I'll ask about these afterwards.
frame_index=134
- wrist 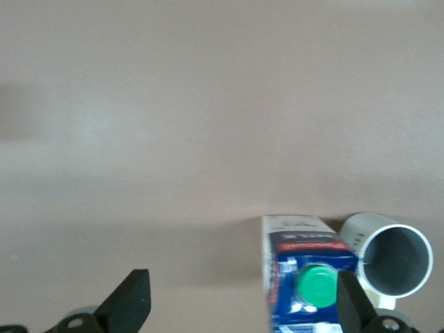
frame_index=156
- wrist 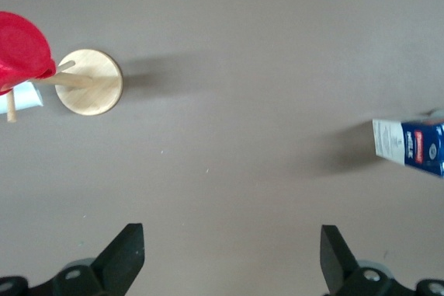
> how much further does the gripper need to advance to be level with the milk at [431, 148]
about 25.8 centimetres
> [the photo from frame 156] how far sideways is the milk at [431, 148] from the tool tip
right 26.3 centimetres
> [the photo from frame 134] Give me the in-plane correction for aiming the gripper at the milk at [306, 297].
right 4.2 centimetres and down 3.9 centimetres
